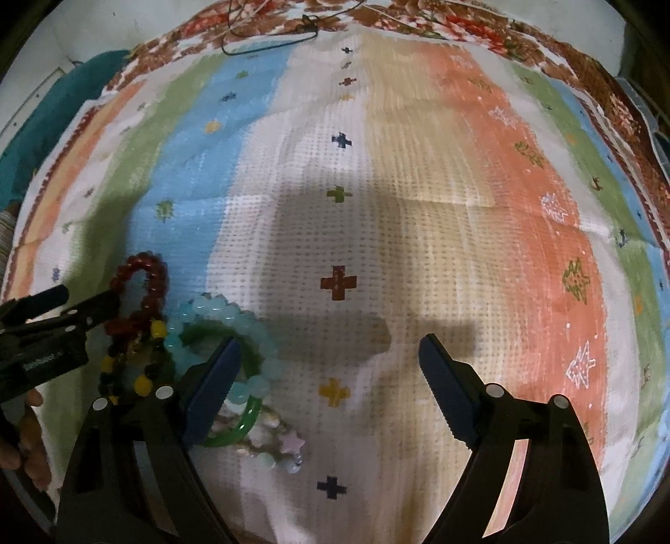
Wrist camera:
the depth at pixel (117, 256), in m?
0.166 meters
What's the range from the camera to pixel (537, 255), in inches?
5.7 inches
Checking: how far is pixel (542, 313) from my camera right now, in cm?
13.0 centimeters
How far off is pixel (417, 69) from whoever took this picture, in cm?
24.4 centimeters
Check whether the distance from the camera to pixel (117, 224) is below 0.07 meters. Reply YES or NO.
NO
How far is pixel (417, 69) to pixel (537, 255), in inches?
10.9 inches
